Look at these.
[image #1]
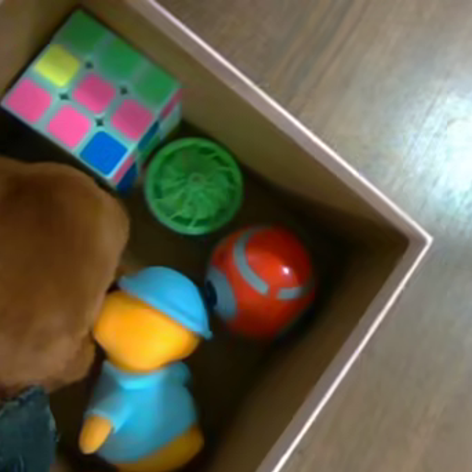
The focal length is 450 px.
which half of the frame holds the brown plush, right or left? Left.
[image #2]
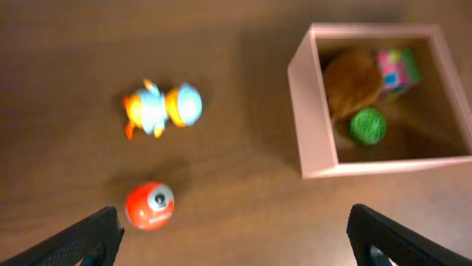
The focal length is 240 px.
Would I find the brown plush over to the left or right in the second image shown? Right.
